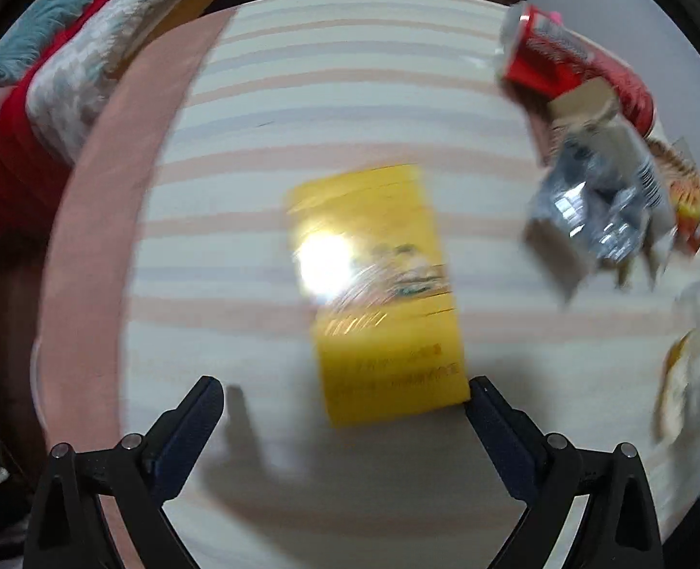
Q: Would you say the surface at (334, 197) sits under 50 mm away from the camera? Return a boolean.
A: False
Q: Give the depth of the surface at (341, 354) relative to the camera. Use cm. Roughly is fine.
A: Around 9 cm.
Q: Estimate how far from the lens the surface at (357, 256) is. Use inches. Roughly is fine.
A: Estimated at 4 in.
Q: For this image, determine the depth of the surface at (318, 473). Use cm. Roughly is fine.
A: Approximately 10 cm.
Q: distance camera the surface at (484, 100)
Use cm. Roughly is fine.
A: 13 cm from the camera.
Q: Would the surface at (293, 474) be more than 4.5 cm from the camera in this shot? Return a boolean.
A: True
